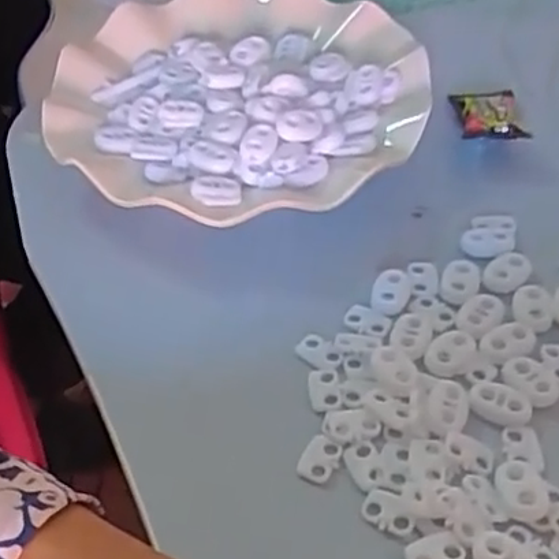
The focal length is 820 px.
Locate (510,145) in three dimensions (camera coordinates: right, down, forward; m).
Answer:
(0.107, -0.062, 0.403)

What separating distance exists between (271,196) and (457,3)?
0.23m

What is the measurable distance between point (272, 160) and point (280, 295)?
0.06 metres

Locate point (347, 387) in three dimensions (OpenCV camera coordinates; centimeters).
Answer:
(2.6, 4.1, 31.4)

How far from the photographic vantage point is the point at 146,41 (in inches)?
17.85

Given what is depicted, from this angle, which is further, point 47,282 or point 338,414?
point 47,282

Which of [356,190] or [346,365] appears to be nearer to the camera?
[346,365]

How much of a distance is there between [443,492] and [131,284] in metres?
0.15

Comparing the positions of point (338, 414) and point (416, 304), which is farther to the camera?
point (416, 304)

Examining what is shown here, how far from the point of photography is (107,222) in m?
0.36

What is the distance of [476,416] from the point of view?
307 mm

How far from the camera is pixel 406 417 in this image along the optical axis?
0.988 ft

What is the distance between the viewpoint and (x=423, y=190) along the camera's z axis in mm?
380

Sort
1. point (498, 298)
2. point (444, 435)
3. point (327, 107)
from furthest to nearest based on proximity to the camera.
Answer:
point (327, 107), point (498, 298), point (444, 435)

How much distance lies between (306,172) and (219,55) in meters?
0.10

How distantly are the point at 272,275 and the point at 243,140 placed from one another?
0.231 feet

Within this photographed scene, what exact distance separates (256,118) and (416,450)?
0.565 ft

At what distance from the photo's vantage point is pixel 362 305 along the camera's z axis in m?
0.34

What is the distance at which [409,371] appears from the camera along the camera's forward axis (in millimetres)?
312

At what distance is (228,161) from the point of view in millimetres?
375

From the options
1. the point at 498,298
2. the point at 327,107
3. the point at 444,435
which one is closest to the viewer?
the point at 444,435

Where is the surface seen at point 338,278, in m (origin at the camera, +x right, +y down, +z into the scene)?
(0.024, 0.000, 0.347)

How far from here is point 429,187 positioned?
1.254ft
